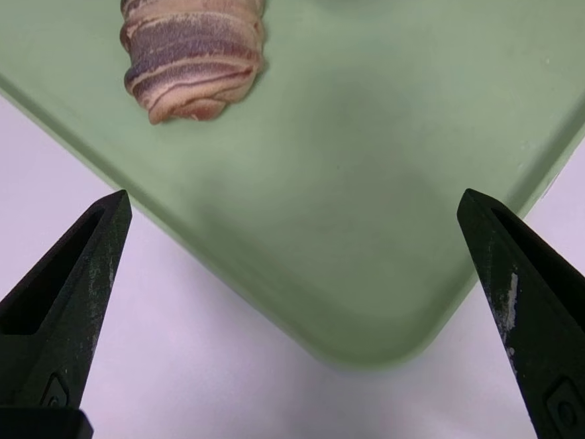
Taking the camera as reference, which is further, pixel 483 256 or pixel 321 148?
pixel 321 148

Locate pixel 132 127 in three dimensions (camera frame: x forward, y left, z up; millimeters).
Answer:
(223, 85, 49)

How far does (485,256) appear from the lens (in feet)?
0.35

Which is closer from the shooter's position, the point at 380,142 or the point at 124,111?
the point at 380,142

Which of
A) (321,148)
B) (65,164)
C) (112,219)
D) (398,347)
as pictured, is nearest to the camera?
(112,219)

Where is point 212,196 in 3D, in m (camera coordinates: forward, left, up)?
(0.210, 0.040, 0.011)

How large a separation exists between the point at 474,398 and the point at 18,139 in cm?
26.6

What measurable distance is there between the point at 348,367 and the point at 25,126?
0.22 m

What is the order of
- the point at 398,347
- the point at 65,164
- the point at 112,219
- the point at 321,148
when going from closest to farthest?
the point at 112,219 → the point at 398,347 → the point at 321,148 → the point at 65,164

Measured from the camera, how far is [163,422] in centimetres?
19.3

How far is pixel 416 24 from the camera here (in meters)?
0.21

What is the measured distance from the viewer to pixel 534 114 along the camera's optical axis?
0.20 meters

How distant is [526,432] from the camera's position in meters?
0.17

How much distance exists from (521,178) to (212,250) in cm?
14.0

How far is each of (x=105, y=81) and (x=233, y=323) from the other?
0.15m

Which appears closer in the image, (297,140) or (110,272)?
(110,272)

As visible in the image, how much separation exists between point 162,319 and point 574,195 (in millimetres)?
191

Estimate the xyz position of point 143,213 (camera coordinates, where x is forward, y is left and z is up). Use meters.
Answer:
(0.204, 0.073, 0.003)

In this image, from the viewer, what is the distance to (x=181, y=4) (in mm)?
183

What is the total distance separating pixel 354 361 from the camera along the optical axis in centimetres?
18.5

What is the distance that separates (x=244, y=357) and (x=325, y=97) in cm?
12.9

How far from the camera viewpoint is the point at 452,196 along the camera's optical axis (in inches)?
7.67

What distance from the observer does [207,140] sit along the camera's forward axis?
0.22 meters
